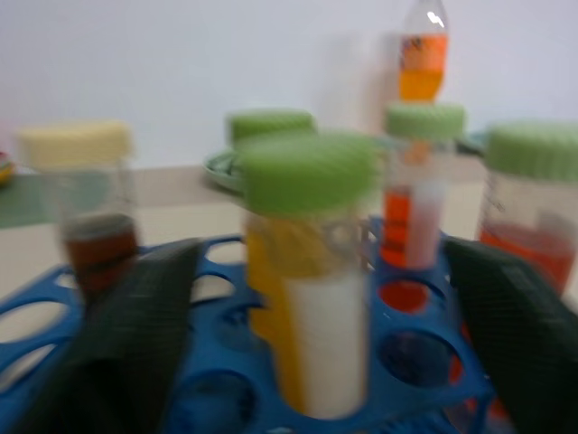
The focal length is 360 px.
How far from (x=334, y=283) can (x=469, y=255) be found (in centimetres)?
3.4

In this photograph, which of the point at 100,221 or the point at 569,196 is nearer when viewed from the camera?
the point at 569,196

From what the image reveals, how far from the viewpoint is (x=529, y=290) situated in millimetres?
66

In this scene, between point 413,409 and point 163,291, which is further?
point 413,409

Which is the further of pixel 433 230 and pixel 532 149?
pixel 433 230

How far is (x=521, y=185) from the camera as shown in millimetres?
102

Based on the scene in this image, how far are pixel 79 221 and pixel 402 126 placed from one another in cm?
12.9

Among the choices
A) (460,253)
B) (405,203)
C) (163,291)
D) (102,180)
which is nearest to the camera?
(163,291)

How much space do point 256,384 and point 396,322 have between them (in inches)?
2.16

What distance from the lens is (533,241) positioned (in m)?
0.103

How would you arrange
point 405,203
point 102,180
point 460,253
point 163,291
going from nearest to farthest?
point 163,291
point 460,253
point 102,180
point 405,203

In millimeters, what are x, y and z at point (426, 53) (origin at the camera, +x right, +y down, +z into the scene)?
(188, -222, 478)

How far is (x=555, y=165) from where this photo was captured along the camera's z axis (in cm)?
9.2

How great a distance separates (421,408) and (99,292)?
117 millimetres

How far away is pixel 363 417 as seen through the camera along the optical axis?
98 millimetres

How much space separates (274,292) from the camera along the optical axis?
0.094 meters

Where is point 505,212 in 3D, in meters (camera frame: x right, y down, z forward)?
(0.067, -0.002, 0.108)

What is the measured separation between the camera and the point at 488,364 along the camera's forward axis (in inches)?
2.93

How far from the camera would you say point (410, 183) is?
0.155 m

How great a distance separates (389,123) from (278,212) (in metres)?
0.097

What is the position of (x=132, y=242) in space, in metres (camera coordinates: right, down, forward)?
(-0.060, 0.010, 0.137)

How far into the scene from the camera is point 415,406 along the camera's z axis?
0.101 m

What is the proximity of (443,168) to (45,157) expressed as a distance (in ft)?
0.482
